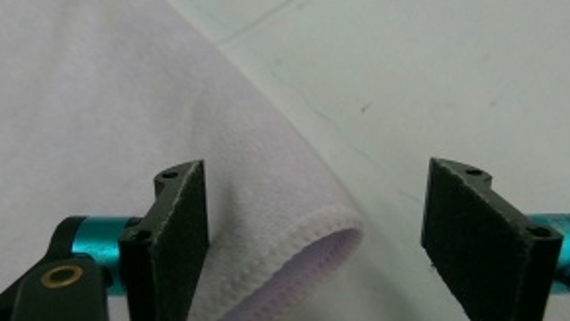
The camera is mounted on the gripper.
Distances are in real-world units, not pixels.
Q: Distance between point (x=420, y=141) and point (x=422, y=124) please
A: 0.007 m
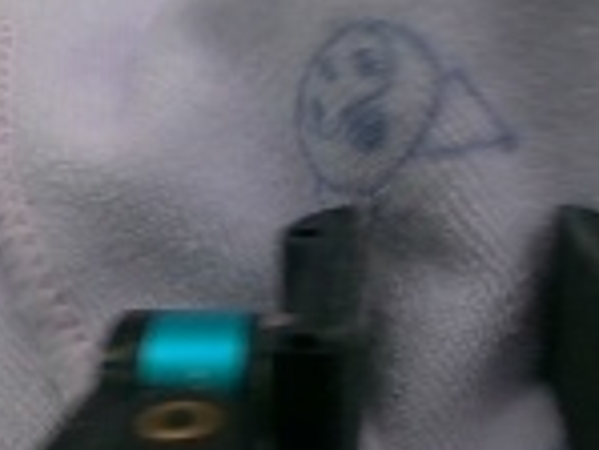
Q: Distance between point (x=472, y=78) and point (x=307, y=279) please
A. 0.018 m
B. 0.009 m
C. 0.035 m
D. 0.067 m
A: C
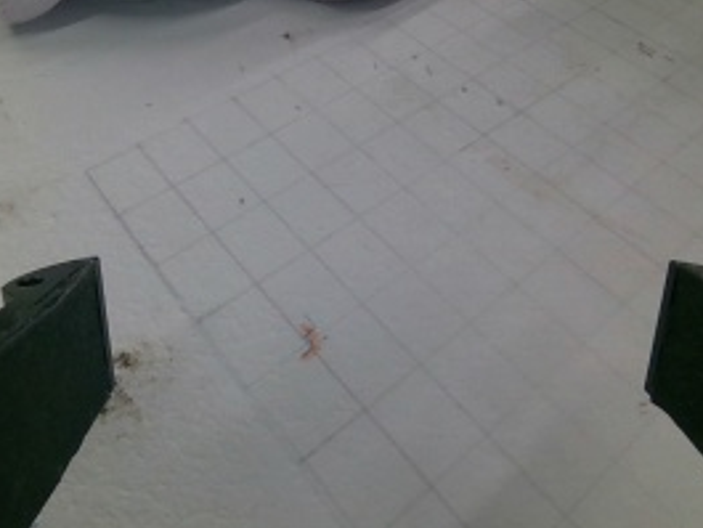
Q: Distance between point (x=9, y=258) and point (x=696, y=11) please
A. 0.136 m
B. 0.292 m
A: B
